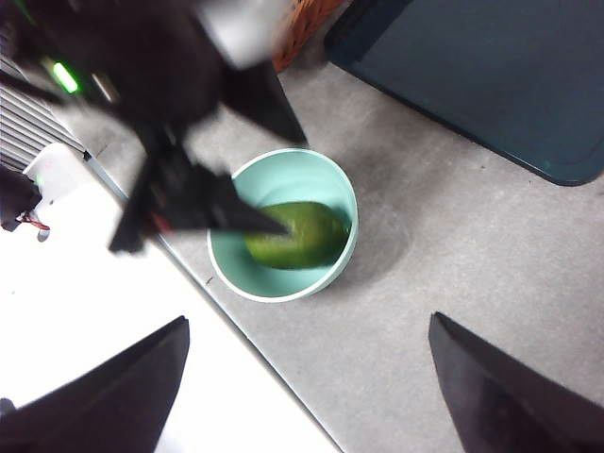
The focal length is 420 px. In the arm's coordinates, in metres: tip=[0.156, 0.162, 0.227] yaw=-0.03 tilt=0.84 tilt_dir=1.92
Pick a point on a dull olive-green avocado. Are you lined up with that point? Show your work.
Dull olive-green avocado: pixel (315, 241)
Going straight down, the gripper lands at: (419, 373)
Offset right in the picture ≈ -0.058 m
Offset up in the picture ≈ 0.087 m
Picture right, in the arm's axes = (cos(yaw), sin(yaw)) = (cos(-0.03), sin(-0.03)) = (1.000, -0.030)
Picture up, in the arm's axes = (-sin(yaw), cos(yaw)) = (0.030, 1.000)
Move = offset right · picture right + offset up · picture up = -0.058 · (1.000, -0.030) + 0.087 · (0.030, 1.000) = (-0.055, 0.089) m
Goal = tip + move = (0.156, 0.162) + (-0.055, 0.089) = (0.101, 0.251) m
Distance to move = √((-0.055)² + 0.089²) = 0.105 m
Lined up (within 0.02 m)? 0.105 ≥ 0.02, so no
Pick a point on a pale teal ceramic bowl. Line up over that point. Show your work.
Pale teal ceramic bowl: pixel (284, 175)
Going straight down, the gripper lands at: (419, 373)
Offset right in the picture ≈ -0.091 m
Offset up in the picture ≈ 0.154 m
Picture right, in the arm's axes = (cos(yaw), sin(yaw)) = (cos(-0.03), sin(-0.03)) = (1.000, -0.030)
Picture up, in the arm's axes = (-sin(yaw), cos(yaw)) = (0.030, 1.000)
Move = offset right · picture right + offset up · picture up = -0.091 · (1.000, -0.030) + 0.154 · (0.030, 1.000) = (-0.086, 0.157) m
Goal = tip + move = (0.156, 0.162) + (-0.086, 0.157) = (0.070, 0.319) m
Distance to move = √((-0.086)² + 0.157²) = 0.179 m
Lined up before the move (within 0.02 m)? 0.179 ≥ 0.02, so no
